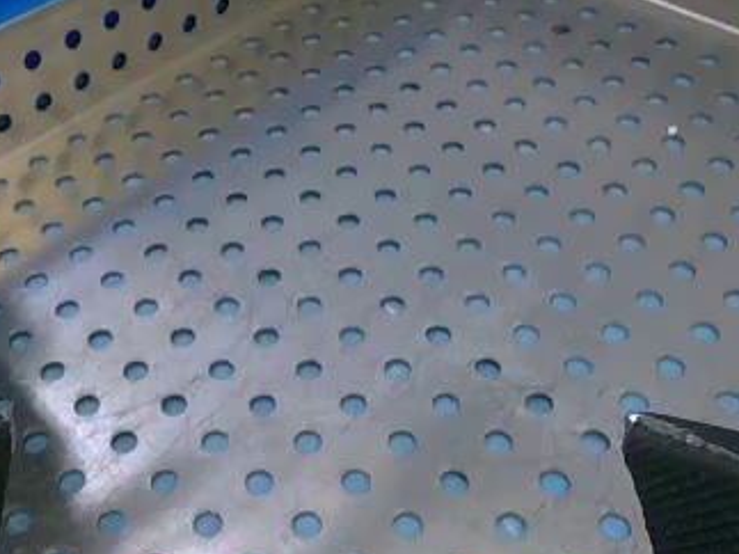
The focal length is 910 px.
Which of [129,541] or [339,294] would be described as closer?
[129,541]

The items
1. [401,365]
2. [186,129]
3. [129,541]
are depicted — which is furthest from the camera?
[186,129]

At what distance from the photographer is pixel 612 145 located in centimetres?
28.5

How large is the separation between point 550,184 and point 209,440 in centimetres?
12.6

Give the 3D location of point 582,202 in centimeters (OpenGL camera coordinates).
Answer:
(5.8, 2.0, -26.7)

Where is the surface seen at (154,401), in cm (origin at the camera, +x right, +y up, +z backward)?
(-5.3, -3.1, -21.5)

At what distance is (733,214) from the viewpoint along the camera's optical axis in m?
0.267

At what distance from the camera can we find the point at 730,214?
0.871 ft

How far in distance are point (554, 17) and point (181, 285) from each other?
0.171 metres

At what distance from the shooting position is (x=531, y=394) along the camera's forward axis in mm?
221

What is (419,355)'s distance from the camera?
0.747 feet

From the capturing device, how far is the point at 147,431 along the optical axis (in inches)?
8.22

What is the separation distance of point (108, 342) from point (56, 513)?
0.051 metres

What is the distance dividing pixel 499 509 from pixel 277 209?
109 millimetres

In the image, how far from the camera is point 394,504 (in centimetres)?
19.9

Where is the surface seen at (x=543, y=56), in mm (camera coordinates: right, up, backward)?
(55, 72, -317)

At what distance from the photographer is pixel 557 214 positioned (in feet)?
0.866

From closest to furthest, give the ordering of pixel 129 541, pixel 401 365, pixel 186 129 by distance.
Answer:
pixel 129 541 < pixel 401 365 < pixel 186 129

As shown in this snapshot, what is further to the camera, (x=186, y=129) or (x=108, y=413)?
(x=186, y=129)

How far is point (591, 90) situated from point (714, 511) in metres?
0.232

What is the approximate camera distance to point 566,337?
233 mm

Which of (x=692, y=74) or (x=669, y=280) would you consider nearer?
(x=669, y=280)
